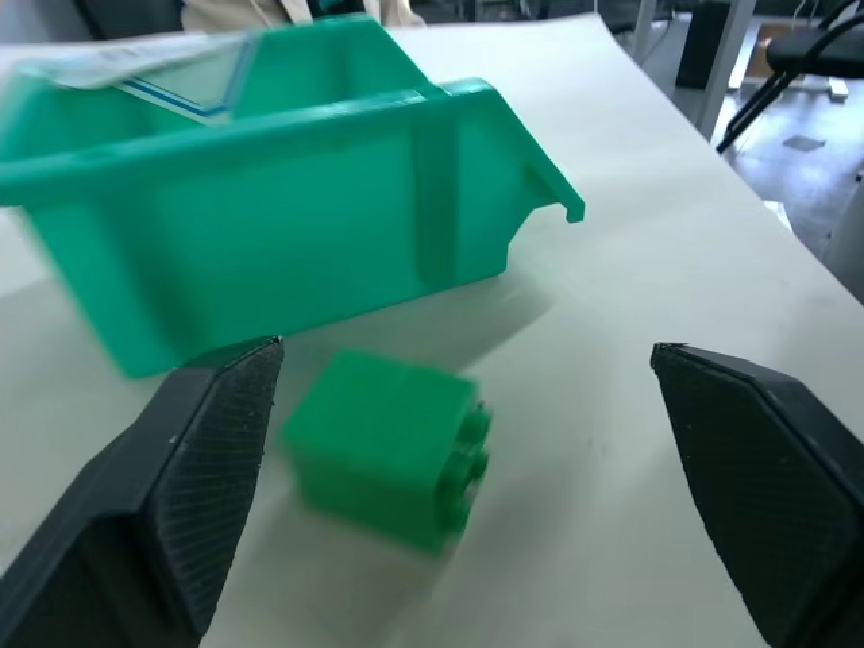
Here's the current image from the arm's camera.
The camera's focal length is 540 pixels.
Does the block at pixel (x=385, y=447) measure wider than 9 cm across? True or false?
False

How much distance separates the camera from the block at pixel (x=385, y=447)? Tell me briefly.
Roughly 12.9 cm.

